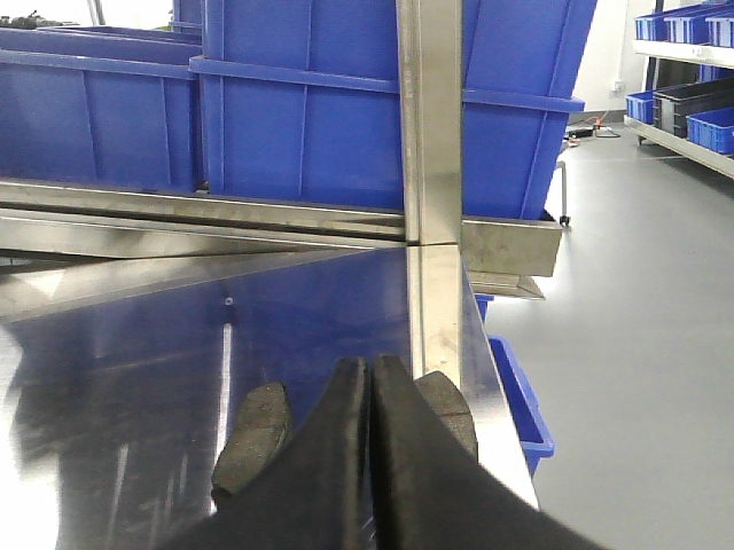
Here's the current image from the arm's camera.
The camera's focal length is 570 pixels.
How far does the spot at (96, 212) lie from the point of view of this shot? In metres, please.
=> 0.702
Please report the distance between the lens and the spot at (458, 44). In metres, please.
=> 0.578
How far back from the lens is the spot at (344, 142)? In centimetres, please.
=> 71.2
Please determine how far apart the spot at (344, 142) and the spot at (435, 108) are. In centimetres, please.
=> 15.0
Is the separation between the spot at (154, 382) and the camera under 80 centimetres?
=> Yes
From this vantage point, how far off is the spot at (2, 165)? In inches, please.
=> 30.4
